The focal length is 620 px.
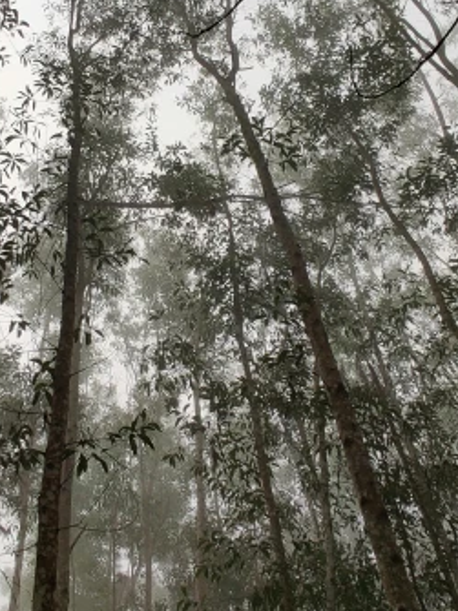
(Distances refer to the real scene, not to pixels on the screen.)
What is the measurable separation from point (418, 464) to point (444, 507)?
2.74 feet

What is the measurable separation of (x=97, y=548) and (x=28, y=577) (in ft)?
17.8

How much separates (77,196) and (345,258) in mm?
8483

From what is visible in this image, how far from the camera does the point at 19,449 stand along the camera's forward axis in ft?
17.1

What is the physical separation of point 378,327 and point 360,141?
296 centimetres

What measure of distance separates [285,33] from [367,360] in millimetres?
6256

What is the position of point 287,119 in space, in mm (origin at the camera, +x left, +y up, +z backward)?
(-916, 3001, -9701)

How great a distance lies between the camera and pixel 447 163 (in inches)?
364

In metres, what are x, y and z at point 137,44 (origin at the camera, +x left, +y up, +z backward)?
(1.43, 4.12, -9.20)

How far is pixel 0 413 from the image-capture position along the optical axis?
12.7 m

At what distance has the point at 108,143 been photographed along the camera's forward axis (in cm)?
802

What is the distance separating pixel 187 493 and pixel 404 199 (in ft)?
43.8

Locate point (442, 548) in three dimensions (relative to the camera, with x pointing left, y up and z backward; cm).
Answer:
(-233, -262, -763)

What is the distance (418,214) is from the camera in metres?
9.53

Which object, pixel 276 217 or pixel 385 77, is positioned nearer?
pixel 276 217

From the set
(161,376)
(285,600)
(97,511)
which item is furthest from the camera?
(97,511)

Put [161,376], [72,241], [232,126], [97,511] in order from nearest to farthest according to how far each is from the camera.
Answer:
[72,241]
[161,376]
[232,126]
[97,511]

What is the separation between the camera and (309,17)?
11.0 meters

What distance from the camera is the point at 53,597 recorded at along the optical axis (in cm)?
477

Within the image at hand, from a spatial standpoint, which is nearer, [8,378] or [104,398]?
[8,378]

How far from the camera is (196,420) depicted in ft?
32.8

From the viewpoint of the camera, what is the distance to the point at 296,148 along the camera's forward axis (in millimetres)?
7889
